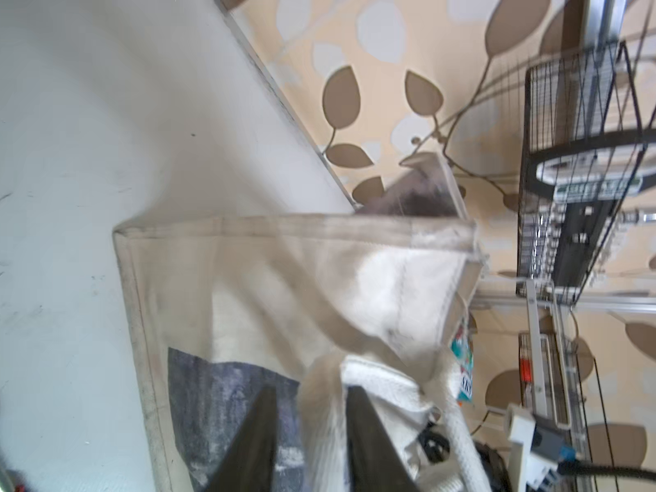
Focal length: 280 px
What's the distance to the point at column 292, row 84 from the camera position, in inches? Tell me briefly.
Somewhere near 19.3 inches.

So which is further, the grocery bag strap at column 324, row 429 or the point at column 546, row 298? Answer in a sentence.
The point at column 546, row 298 sits farther back.

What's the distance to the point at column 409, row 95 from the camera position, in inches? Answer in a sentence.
It's about 18.1 inches away.

